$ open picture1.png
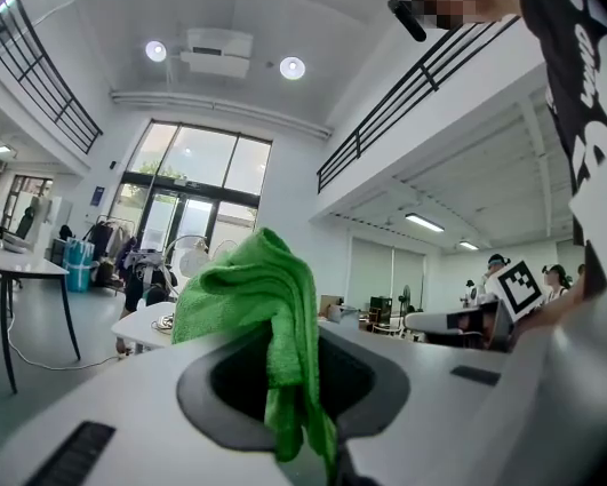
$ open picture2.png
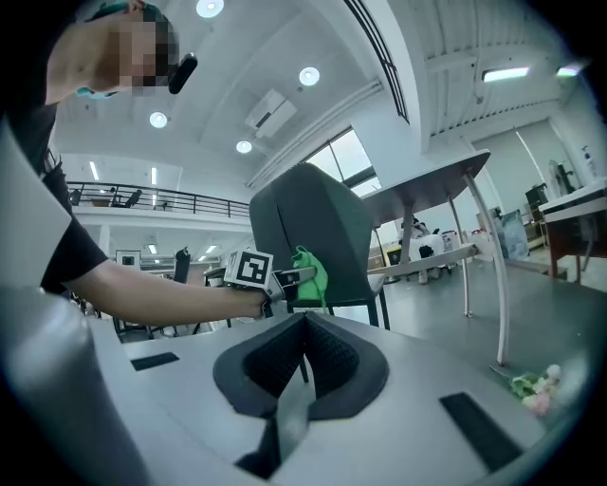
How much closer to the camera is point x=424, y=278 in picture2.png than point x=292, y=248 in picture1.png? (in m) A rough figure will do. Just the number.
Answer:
2.4
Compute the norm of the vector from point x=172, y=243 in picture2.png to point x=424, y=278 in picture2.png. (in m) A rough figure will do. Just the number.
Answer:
7.5
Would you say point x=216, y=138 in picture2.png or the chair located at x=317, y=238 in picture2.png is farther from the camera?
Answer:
point x=216, y=138 in picture2.png
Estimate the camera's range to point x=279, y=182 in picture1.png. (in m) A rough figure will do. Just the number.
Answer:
4.0
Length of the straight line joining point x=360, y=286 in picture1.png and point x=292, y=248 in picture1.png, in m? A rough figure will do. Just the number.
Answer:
2.1
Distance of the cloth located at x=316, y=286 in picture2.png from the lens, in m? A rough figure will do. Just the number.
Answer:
0.3
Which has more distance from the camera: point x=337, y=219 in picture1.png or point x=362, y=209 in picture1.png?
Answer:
point x=337, y=219 in picture1.png
